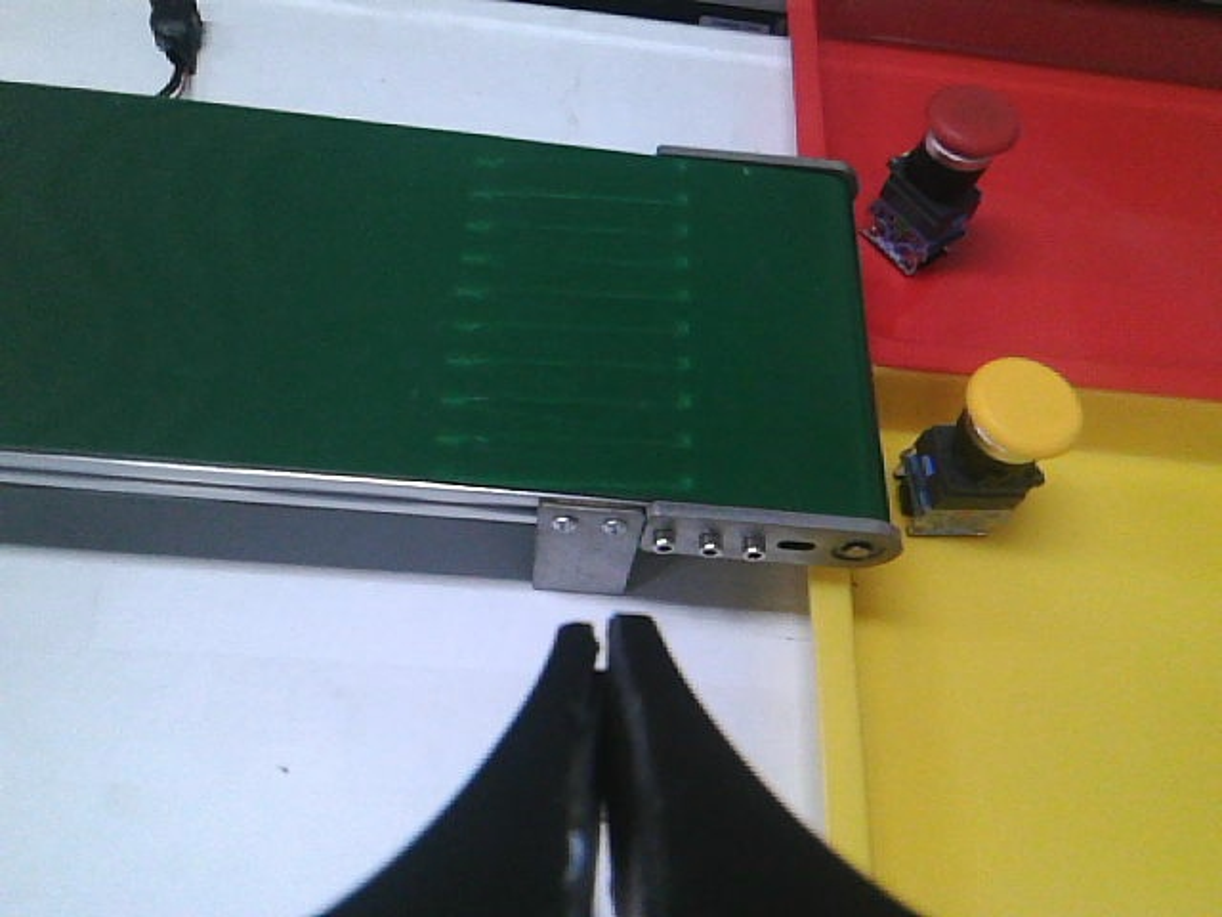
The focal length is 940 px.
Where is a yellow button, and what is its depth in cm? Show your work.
Pixel: (1024, 409)
Edge pixels: (1007, 358), (1041, 460)
Span in the image = √((1041 - 1007)² + (460 - 358)²) = 108 px
Actual span ≈ 3.6 cm
Distance = focal length · actual span / span in the image = 940 · 3.6 / 108 = 31.3 cm
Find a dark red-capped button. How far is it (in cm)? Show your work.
Pixel: (974, 119)
Edge pixels: (930, 122), (1018, 122)
Span in the image = 1018 - 930 = 88 px
Actual span ≈ 3.5 cm
Distance = focal length · actual span / span in the image = 940 · 3.5 / 88 = 37.4 cm
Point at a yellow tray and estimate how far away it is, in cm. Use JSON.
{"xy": [1024, 744], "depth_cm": 32.6}
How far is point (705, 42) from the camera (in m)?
0.504
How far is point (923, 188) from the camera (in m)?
0.400
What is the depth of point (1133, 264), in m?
0.449
